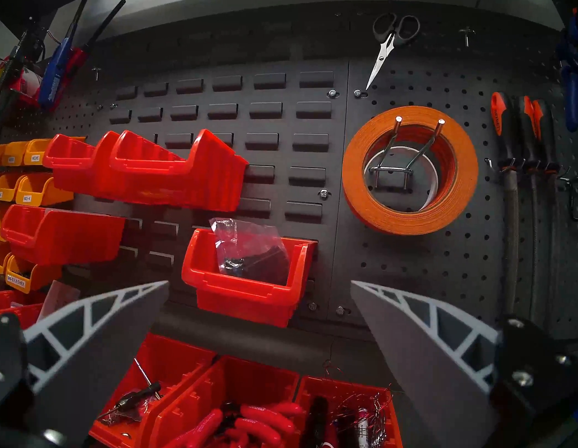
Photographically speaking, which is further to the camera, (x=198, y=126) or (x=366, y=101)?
(x=198, y=126)

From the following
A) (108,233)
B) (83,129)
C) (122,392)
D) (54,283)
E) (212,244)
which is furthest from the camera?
(83,129)

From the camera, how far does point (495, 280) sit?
32.3cm

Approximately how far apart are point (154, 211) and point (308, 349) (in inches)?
12.49

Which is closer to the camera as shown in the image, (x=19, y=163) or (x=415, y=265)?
(x=415, y=265)

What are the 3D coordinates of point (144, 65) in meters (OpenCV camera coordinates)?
(-0.278, -0.309, 0.455)

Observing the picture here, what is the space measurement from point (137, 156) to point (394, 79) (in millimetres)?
363

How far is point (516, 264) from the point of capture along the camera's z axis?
0.294 m

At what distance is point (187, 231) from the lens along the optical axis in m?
0.404

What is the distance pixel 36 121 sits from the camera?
51.0cm

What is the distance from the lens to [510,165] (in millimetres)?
303

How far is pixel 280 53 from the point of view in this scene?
1.329ft

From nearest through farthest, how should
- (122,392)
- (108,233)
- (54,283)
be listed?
(122,392), (54,283), (108,233)

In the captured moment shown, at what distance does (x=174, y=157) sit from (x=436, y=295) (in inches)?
15.21

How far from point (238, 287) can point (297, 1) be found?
2.108 ft

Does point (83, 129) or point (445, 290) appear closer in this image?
point (445, 290)

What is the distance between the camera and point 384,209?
0.768 feet

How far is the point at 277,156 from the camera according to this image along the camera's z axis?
0.390 m

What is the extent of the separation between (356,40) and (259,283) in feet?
1.296

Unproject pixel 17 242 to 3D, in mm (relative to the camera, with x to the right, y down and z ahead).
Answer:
(-346, 28, 270)

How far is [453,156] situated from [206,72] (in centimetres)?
40.1

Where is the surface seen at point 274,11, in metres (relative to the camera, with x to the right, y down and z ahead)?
(-0.018, -0.368, 0.415)

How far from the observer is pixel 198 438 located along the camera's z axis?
0.187 metres
